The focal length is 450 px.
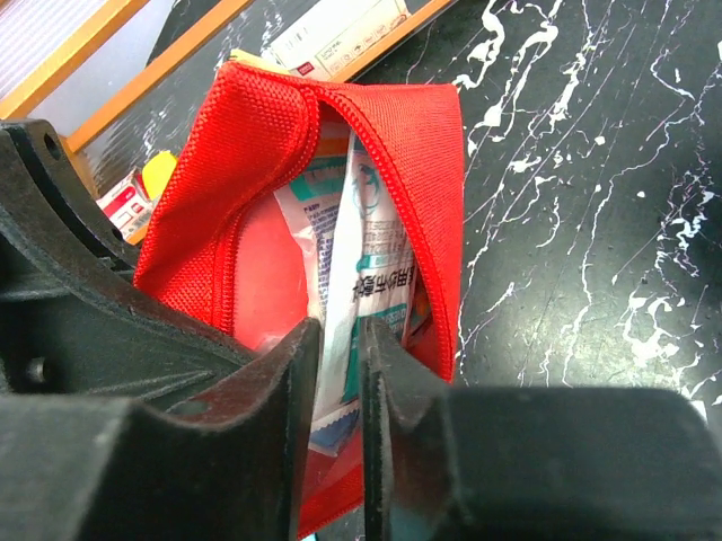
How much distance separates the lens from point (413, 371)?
94mm

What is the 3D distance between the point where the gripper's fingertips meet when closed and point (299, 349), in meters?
0.036

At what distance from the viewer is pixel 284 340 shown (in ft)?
0.386

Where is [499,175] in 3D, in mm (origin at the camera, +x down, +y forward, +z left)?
(-75, 336, -104)

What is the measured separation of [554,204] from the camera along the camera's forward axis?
12.44 inches

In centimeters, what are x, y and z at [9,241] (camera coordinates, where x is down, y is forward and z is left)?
(-0.7, 9.7, 7.8)

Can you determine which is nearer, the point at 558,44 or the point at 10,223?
the point at 10,223

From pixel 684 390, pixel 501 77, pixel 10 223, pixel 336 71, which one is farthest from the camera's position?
pixel 336 71

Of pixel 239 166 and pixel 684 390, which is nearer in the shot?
pixel 239 166

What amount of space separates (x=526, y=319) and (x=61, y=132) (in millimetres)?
531

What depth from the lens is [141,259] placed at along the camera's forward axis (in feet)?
0.392

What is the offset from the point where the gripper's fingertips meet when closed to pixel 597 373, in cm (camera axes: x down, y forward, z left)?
(4.7, 13.5, -16.0)

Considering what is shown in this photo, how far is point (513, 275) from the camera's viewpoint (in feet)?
1.039

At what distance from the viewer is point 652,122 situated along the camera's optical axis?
303 millimetres

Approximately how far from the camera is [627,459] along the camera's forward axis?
31mm

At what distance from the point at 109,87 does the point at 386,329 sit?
53.1 cm

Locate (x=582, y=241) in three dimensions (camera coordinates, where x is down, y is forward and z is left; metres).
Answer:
(-0.023, 0.304, -0.152)

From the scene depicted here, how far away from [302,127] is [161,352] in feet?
0.255

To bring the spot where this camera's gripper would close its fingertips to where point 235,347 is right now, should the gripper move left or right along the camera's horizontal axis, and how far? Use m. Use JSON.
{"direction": "left", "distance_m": 0.031}

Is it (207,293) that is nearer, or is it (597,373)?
(207,293)

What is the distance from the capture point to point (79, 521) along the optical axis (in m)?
0.030

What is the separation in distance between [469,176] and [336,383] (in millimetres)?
245

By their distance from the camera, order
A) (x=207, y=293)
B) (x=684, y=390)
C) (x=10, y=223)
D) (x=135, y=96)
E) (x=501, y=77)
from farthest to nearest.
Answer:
(x=135, y=96) > (x=501, y=77) > (x=684, y=390) > (x=207, y=293) > (x=10, y=223)

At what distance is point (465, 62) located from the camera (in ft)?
1.203

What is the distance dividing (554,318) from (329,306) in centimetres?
21.7

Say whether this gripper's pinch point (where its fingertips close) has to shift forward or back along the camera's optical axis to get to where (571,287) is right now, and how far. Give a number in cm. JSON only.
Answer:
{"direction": "forward", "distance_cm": 15.1}
